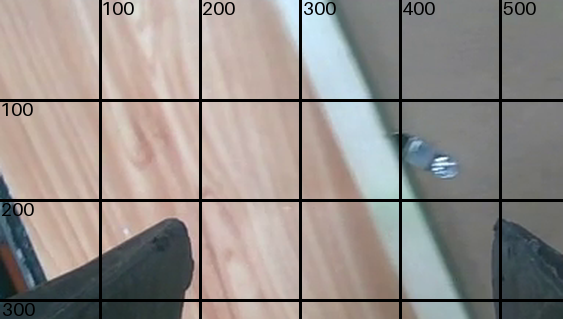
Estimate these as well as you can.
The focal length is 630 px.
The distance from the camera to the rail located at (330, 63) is 0.198 m.
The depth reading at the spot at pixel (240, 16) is 0.217 m.
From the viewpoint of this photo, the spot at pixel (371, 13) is 0.201 m away.
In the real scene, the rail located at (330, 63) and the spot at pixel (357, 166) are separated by 0.035 m, point to point.
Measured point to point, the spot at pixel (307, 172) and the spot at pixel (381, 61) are 0.048 m apart.
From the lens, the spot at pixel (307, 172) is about 0.223 m away.
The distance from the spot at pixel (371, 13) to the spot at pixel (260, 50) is 0.041 m.
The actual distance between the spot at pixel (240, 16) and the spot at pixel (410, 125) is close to 0.069 m.
